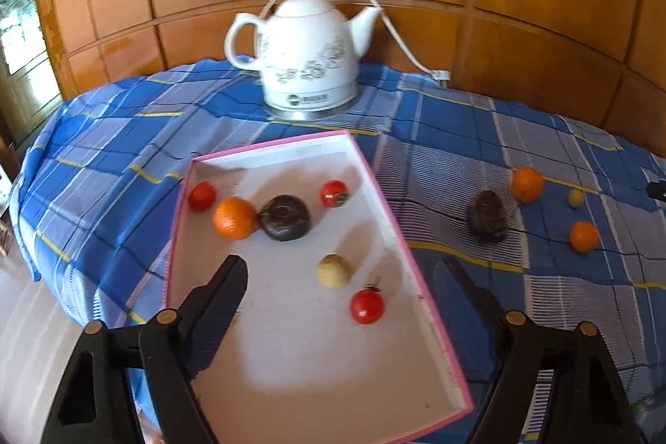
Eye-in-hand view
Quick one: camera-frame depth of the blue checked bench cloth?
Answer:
24.5cm
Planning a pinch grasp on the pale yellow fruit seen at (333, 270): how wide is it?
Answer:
2.5cm
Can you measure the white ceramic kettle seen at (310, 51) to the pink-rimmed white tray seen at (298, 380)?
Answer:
35.5cm
